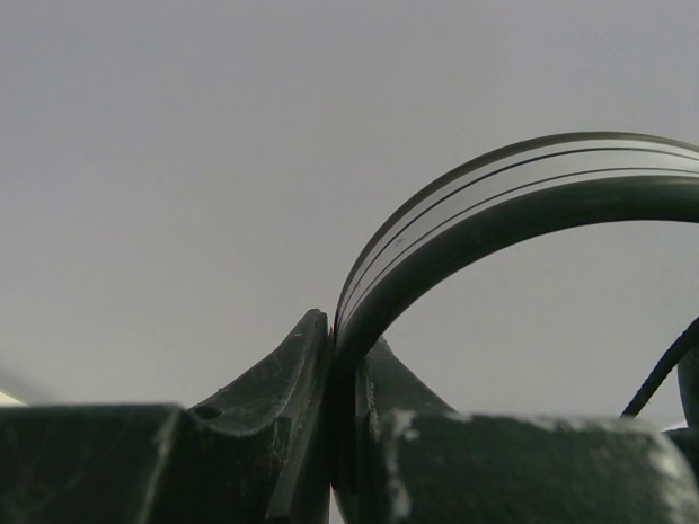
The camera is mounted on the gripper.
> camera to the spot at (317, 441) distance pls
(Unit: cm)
8.8 cm
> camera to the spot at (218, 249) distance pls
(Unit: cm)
58.2 cm
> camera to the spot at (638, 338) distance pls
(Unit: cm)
75.8 cm
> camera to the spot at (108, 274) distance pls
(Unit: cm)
58.8 cm
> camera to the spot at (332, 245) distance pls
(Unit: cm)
59.6 cm
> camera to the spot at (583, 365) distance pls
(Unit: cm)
78.8 cm
